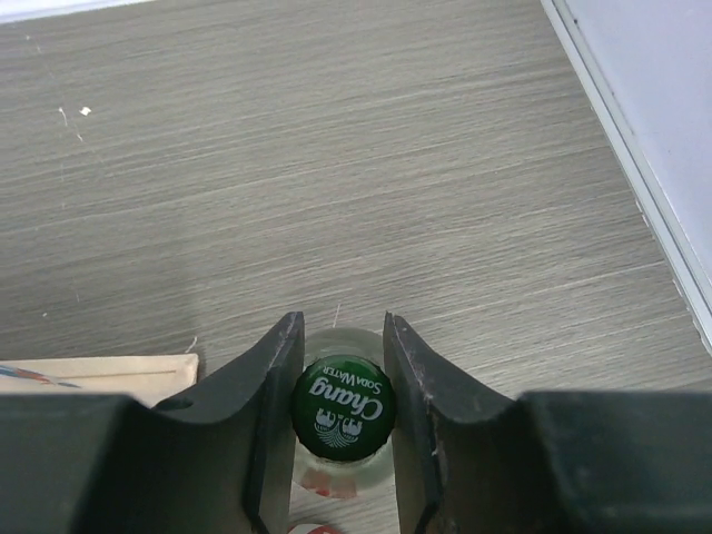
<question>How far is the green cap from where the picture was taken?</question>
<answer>10.2 centimeters</answer>
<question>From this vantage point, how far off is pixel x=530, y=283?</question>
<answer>29.5 centimeters</answer>
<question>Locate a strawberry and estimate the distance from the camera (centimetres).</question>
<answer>I don't see any strawberry in this image.</answer>
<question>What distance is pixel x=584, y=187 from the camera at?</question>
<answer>32.0 centimeters</answer>
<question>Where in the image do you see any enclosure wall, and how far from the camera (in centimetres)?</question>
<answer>x=645, y=135, 35.4 centimeters</answer>
